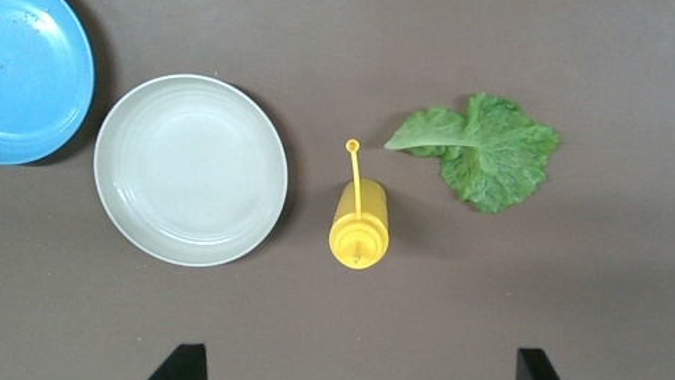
If the camera image were accidentally flipped horizontally once, which side of the gripper would the lettuce leaf be on, right or left?
left
If this photo were mirrored by mistake, on which side of the lettuce leaf would the yellow squeeze bottle located at [360, 230] appear, left or right?
right
Scanning the photo from top to bottom, do you reach the yellow squeeze bottle located at [360, 230] after the lettuce leaf?
yes
